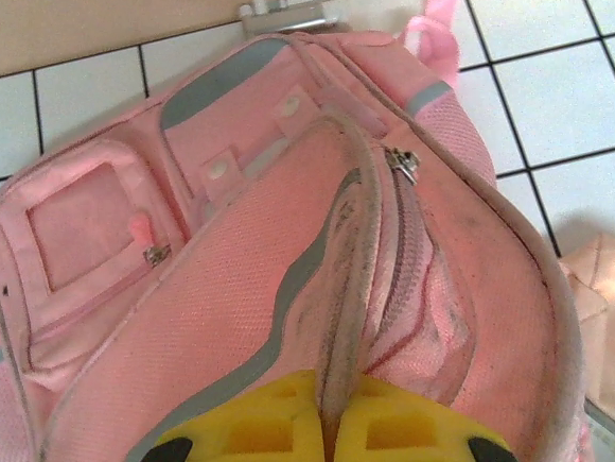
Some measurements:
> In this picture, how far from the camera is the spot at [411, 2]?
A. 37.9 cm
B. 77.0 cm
A. 37.9 cm
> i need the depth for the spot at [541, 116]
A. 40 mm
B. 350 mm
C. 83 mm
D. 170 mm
B. 350 mm
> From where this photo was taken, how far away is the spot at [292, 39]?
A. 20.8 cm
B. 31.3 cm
B. 31.3 cm
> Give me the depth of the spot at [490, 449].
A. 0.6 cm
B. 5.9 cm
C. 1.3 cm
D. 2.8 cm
B. 5.9 cm
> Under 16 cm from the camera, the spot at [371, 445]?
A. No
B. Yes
B. Yes
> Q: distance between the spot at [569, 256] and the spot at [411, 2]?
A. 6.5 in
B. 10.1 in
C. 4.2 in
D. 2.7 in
B. 10.1 in
